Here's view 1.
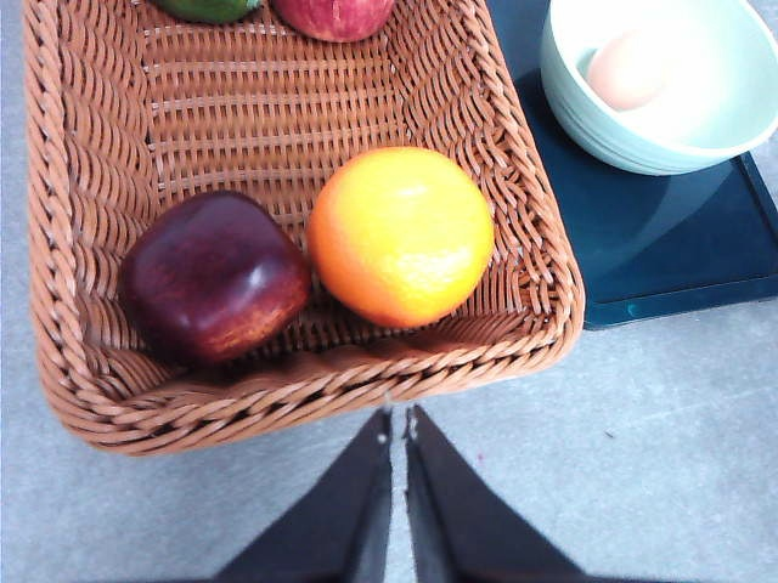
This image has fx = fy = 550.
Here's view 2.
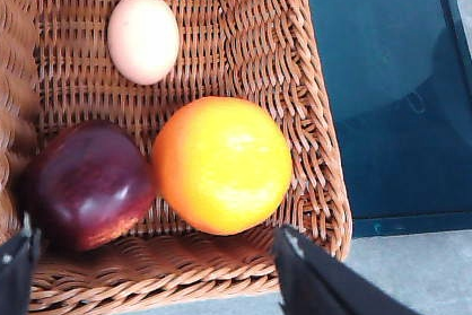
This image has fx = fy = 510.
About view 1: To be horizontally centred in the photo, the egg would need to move left.
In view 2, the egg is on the left.
